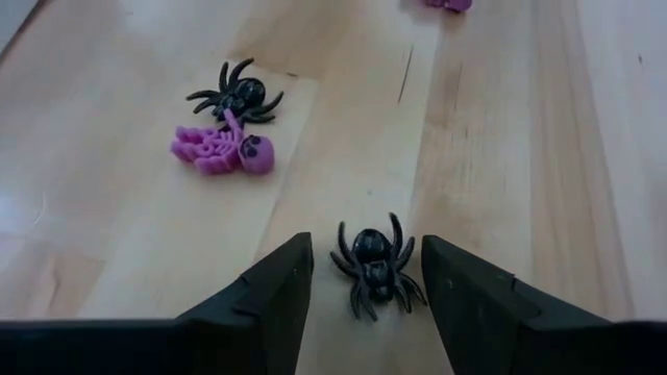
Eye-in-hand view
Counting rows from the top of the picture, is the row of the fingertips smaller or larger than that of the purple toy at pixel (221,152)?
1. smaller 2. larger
2
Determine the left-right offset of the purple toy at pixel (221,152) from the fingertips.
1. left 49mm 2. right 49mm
1
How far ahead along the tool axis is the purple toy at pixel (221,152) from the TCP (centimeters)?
1.4cm
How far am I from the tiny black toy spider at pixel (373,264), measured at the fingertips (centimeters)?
0.5cm
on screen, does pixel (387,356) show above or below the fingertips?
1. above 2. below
2
